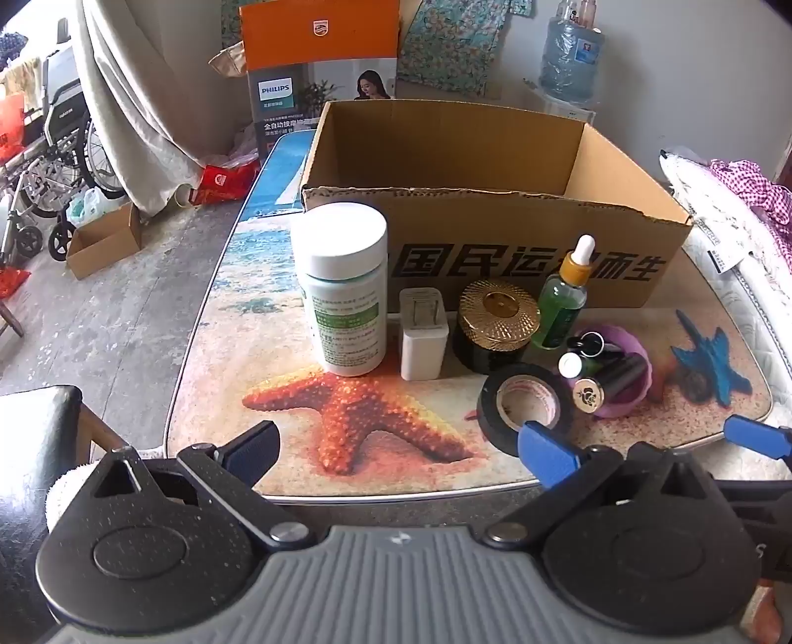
If this image had been mistakenly mirrored left-to-right, on which side of the gold-lidded jar would the purple lid appear, right or left?
=> left
Pulling the black tape roll to centre it in the picture: is the trailing edge its left or right side?
=> right
To pass between the purple lid and the gold-lidded jar without going around either, which side of the gold-lidded jar should the fingers skim past, left or right?
=> right
